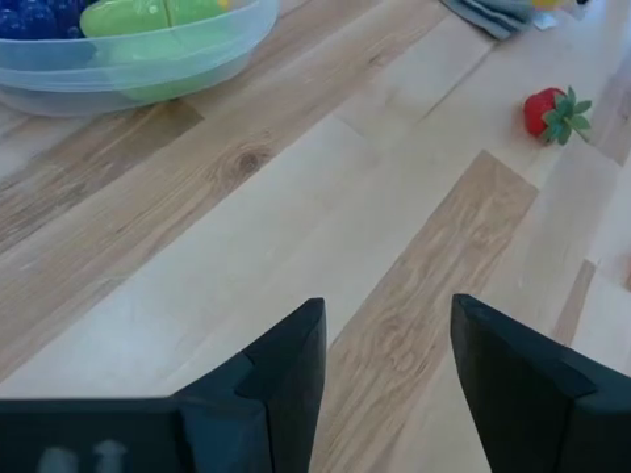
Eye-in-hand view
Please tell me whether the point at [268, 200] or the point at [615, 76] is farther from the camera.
the point at [615, 76]
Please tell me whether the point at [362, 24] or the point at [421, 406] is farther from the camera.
the point at [362, 24]
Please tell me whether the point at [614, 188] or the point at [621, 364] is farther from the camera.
the point at [614, 188]
